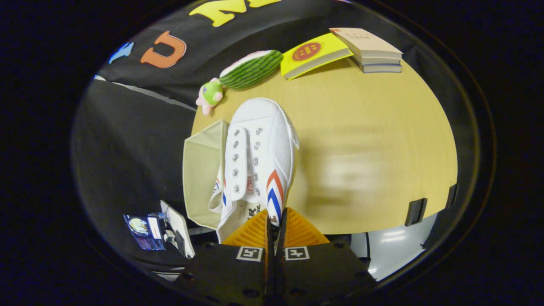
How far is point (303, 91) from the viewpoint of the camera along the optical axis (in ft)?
1.337

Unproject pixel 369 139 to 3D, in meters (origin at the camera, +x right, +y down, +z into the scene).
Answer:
(0.234, -0.043, 0.280)

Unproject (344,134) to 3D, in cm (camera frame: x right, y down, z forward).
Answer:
(17.5, -6.1, 31.8)

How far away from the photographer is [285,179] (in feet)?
0.393

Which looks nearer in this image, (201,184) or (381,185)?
(381,185)

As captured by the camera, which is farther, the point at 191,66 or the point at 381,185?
the point at 191,66

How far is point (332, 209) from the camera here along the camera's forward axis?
0.291 m

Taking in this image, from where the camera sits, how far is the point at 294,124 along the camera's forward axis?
392 millimetres

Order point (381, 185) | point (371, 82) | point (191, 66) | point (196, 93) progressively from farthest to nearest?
point (196, 93) → point (191, 66) → point (371, 82) → point (381, 185)

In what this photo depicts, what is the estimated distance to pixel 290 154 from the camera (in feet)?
0.411

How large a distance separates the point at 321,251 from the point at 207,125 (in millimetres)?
717

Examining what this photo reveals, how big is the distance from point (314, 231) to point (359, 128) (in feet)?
1.044

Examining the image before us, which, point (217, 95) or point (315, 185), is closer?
point (315, 185)

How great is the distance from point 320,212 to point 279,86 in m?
0.502

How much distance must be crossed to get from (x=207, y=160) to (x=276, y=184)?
1.286 feet

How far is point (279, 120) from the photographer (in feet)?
0.431

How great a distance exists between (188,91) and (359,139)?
3.300 feet

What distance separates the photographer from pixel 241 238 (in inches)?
3.08

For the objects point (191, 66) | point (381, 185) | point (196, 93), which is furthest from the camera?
point (196, 93)

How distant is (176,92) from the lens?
2.146 feet

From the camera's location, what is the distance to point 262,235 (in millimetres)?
85

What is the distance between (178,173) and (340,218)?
4.069 ft

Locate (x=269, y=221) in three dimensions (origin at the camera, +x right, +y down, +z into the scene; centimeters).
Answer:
(-0.6, 6.8, 10.8)
